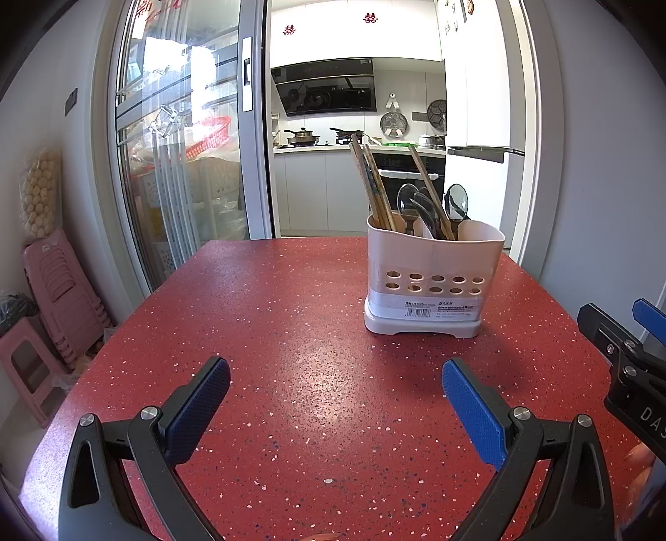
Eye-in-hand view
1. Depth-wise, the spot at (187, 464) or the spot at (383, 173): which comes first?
spot at (187, 464)
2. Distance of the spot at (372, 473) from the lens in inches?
6.3
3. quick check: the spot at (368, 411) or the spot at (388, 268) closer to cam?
spot at (368, 411)
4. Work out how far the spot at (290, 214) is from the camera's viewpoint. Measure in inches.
83.8
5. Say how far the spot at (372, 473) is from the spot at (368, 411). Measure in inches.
2.5
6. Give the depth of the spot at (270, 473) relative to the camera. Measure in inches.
6.3
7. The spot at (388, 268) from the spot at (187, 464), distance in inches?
10.9
